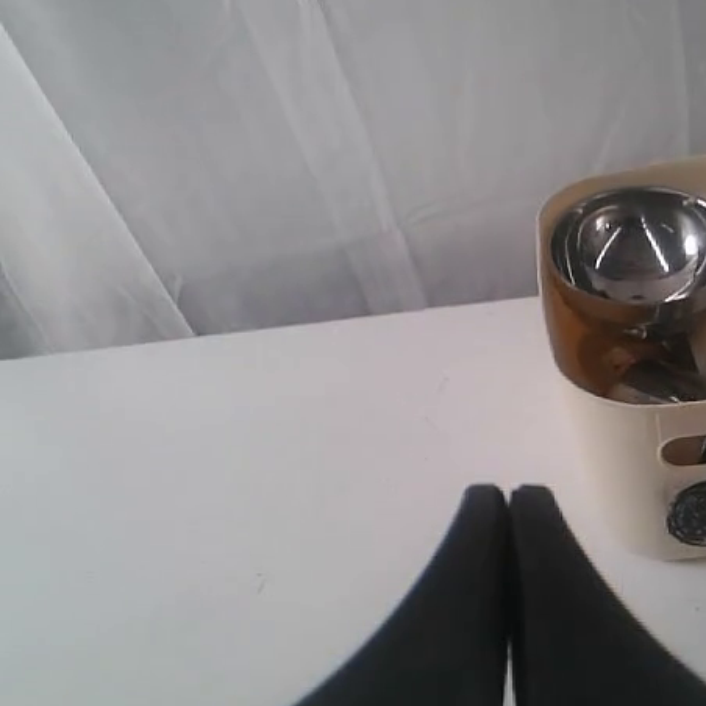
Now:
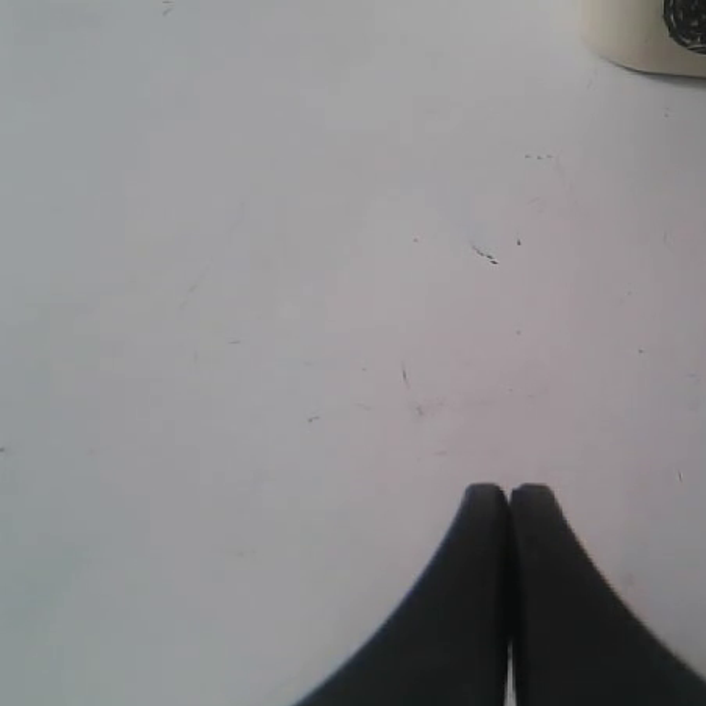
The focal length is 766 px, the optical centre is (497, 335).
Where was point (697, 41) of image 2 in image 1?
[705, 540]
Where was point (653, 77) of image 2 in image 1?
[676, 560]
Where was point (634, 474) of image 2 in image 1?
out of view
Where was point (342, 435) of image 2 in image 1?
out of view
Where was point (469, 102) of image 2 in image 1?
hidden
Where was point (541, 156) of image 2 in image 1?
hidden
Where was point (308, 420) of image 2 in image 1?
out of view
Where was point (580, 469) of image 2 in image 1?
out of view
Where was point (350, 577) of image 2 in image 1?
out of view
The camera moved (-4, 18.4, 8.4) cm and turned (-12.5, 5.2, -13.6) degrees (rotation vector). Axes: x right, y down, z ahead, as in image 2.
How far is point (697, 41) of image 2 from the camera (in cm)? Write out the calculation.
In image 1: (705, 540)
Lens distortion: small
Corrected for the turn = (705, 540) rotated by (12.5, -5.2, 13.6) degrees = (594, 400)
Parallax in y = 400 - 41 = 359 px
Pixels from centre = 400 - 335 = 65 px
Depth = (focal length * move down - pixels from centre * move ahead) / parallax = (766 * 18.4 - 65 * 8.4) / 359 = (14094.4 - 546) / 359 = 13548.4 / 359 = 37.7 cm
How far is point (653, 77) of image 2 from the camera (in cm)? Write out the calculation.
In image 1: (676, 560)
Lens distortion: small
Corrected for the turn = (676, 560) rotated by (12.5, -5.2, 13.6) degrees = (563, 412)
Parallax in y = 412 - 77 = 335 px
Pixels from centre = 412 - 335 = 77 px
Depth = (focal length * move down - pixels from centre * move ahead) / parallax = (766 * 18.4 - 77 * 8.4) / 335 = (14094.4 - 646.8) / 335 = 13447.6 / 335 = 40.1 cm
